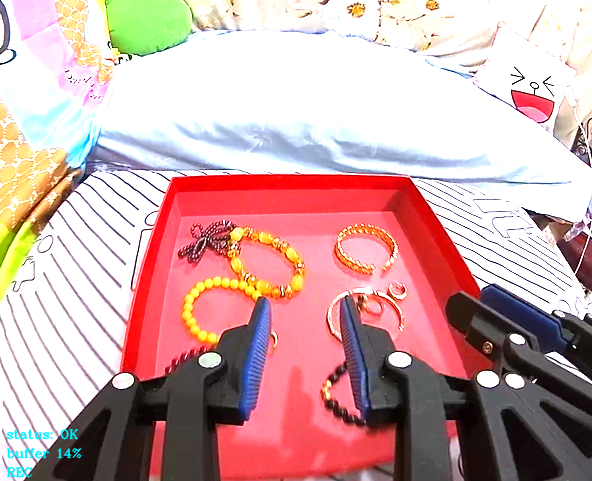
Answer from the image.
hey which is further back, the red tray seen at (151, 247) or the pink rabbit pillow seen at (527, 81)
pink rabbit pillow

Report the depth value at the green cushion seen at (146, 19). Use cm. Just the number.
66.0

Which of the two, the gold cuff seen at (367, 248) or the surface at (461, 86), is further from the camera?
surface at (461, 86)

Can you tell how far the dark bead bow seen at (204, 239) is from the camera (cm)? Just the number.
25.3

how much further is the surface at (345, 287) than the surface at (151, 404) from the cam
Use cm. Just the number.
18.0

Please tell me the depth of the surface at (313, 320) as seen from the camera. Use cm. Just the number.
22.1

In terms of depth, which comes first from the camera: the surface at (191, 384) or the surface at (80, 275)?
surface at (191, 384)

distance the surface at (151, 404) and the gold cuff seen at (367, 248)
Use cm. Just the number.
24.1

